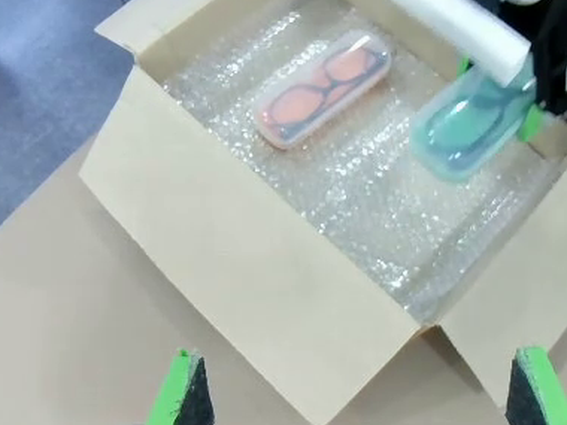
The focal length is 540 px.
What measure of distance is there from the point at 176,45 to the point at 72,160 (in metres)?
0.167

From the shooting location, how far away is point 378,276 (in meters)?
0.486

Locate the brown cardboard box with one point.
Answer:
(249, 275)

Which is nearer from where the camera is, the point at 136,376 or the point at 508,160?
the point at 136,376

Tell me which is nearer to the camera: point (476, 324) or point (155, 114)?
point (476, 324)

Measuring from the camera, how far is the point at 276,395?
18.24 inches

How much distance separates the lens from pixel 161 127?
0.470 m

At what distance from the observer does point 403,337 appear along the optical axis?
0.383 metres

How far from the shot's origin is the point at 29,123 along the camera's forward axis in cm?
163.5

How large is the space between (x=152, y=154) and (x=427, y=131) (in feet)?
0.797

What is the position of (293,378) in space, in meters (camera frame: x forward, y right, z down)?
(0.426, 0.006, 0.134)

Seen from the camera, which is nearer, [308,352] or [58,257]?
[308,352]

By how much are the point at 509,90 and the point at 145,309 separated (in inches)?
14.59

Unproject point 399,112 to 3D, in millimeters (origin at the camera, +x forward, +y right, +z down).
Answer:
(548, 119, -105)

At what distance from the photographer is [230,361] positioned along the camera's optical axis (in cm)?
47.6

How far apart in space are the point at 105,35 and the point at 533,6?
423mm

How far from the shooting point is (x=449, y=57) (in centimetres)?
53.0

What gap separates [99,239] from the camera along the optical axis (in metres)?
0.524

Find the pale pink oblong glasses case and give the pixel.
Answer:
(324, 90)
